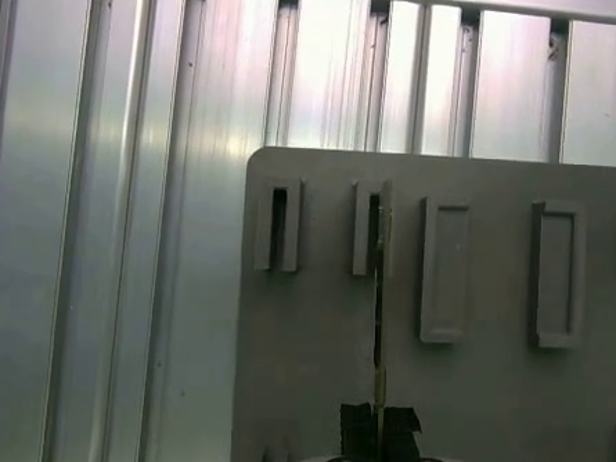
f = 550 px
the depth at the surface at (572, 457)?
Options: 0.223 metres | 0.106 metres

0.223 metres

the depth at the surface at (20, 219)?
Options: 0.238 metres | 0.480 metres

0.238 metres

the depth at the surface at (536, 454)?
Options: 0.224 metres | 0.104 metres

0.224 metres

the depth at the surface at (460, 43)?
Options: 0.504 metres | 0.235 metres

0.235 metres

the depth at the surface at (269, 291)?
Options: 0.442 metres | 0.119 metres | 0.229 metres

0.229 metres

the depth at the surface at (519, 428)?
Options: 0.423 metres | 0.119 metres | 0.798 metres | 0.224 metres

0.224 metres

